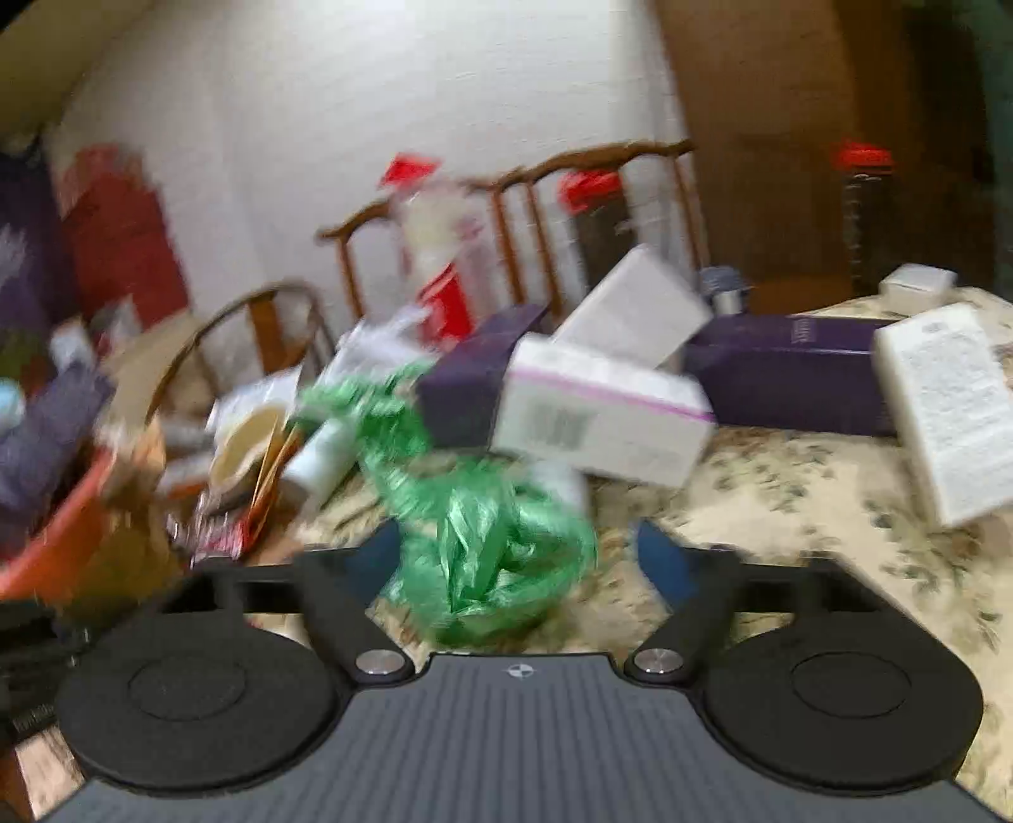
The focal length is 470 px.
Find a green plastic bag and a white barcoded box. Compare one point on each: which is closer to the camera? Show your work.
Green plastic bag: at (490, 552), depth ≈ 16.0 cm
White barcoded box: at (596, 413), depth ≈ 24.0 cm
Depths: 16.0 < 24.0
Closer to the camera: green plastic bag
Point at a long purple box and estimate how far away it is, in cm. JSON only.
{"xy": [765, 370], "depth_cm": 26.1}
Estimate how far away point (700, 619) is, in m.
0.066
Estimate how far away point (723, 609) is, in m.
0.068
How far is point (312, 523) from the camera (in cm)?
31.9
